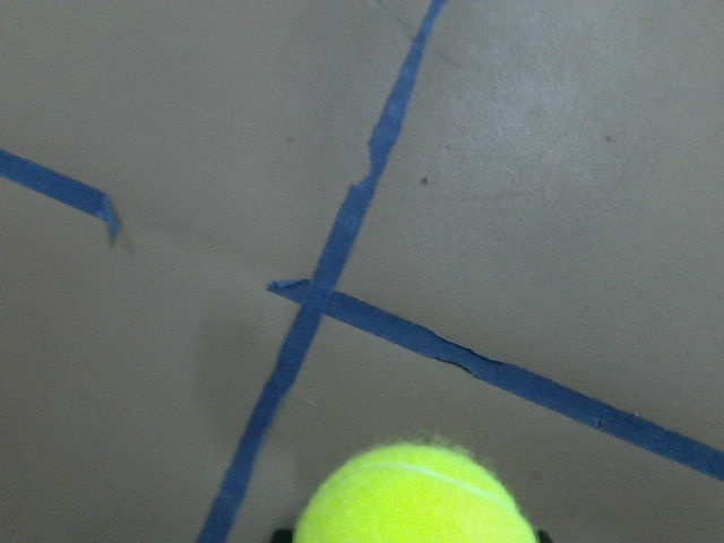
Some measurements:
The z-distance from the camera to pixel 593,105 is 20.7 cm.
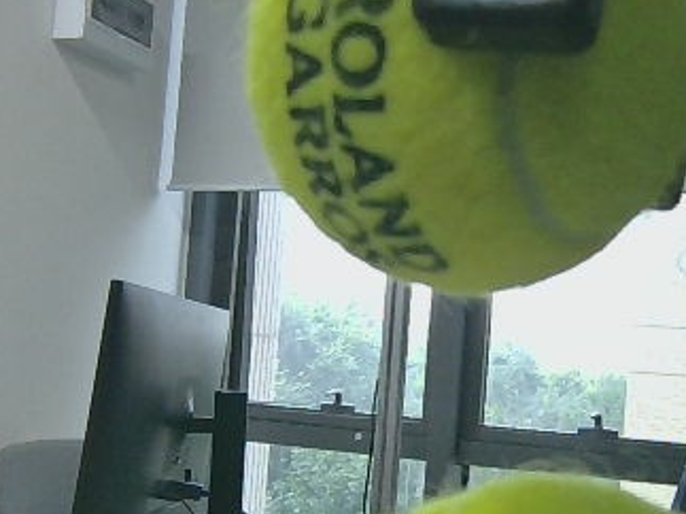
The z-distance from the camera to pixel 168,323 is 121.9 cm.
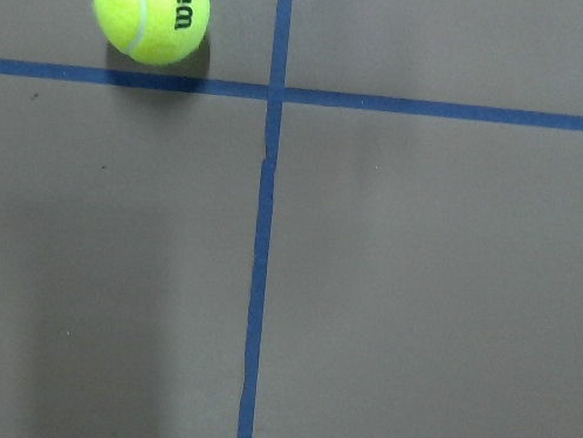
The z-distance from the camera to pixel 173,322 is 36.1 cm.
